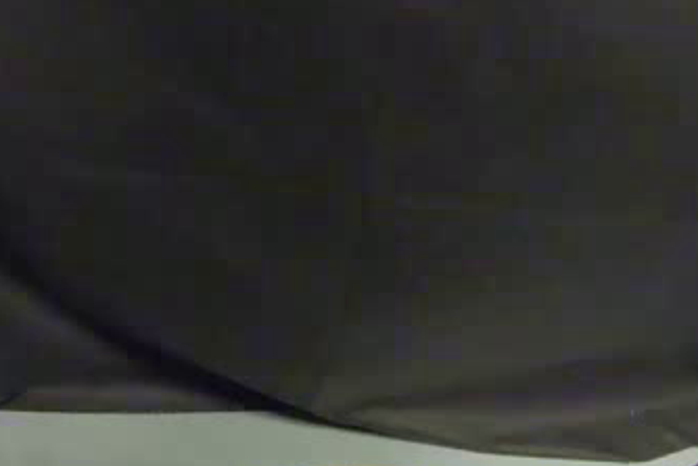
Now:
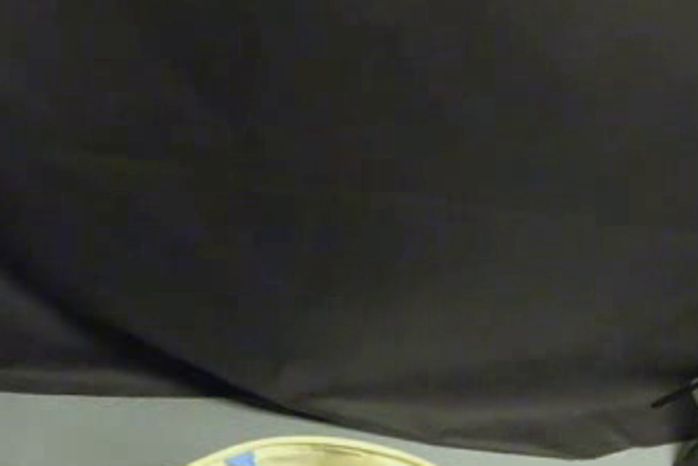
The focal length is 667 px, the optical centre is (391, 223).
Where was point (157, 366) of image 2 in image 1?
[194, 381]
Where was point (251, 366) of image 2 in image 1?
[291, 379]
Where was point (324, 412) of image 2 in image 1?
[370, 423]
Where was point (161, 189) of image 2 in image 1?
[187, 200]
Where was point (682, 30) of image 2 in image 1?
out of view
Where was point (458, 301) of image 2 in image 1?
[508, 306]
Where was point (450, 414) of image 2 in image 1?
[501, 420]
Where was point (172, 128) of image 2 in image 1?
[194, 136]
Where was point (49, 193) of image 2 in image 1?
[69, 209]
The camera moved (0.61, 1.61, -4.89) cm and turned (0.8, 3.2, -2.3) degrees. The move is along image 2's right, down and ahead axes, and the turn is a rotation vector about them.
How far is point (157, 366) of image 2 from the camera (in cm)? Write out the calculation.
In image 1: (194, 381)
Lens distortion: too large to triangulate
Depth ≈ 103.2 cm
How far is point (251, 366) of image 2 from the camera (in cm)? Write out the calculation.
In image 1: (291, 379)
Lens distortion: too large to triangulate
Depth ≈ 98.9 cm
